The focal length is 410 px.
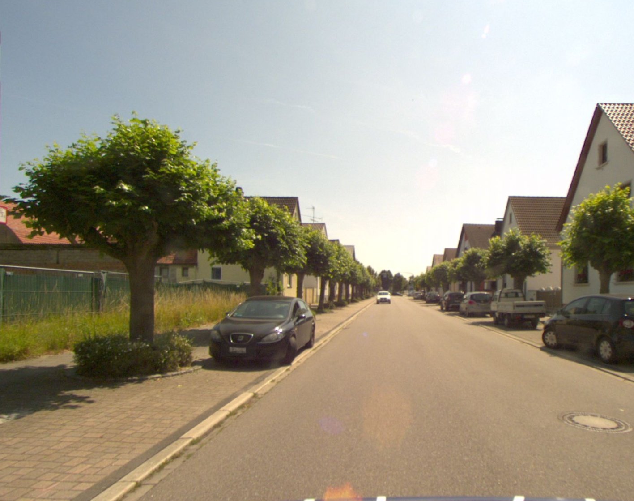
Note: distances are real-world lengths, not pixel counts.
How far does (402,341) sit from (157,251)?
7.68m

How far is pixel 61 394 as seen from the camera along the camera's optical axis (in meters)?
6.98

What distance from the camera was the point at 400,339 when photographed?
13.4 metres

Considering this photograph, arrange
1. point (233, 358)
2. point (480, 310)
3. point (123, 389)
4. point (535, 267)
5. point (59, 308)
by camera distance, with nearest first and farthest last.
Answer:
1. point (123, 389)
2. point (233, 358)
3. point (59, 308)
4. point (535, 267)
5. point (480, 310)

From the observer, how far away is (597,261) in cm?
1174

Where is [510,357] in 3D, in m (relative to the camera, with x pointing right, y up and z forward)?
(5.05, -2.74, 9.68)

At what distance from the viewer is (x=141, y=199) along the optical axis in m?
7.34

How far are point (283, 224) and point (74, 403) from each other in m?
8.85

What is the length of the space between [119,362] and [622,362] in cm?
971

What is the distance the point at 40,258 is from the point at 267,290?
19344 millimetres

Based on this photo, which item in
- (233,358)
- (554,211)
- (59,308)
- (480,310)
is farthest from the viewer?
(554,211)

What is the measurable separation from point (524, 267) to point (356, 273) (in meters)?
20.7

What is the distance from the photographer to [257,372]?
8.80 meters

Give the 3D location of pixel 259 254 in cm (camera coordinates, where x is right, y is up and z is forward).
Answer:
(-172, -20, 1373)

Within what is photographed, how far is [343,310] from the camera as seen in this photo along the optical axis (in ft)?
104

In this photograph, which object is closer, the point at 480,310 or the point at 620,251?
the point at 620,251

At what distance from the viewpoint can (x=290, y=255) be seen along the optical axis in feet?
46.6

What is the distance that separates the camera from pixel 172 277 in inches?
1313

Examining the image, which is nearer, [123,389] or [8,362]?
[123,389]

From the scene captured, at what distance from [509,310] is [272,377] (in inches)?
481

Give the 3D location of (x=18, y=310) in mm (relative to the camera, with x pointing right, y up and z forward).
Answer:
(-7471, -1615, 11726)

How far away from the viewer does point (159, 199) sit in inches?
291

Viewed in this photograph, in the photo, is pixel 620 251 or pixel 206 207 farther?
pixel 620 251
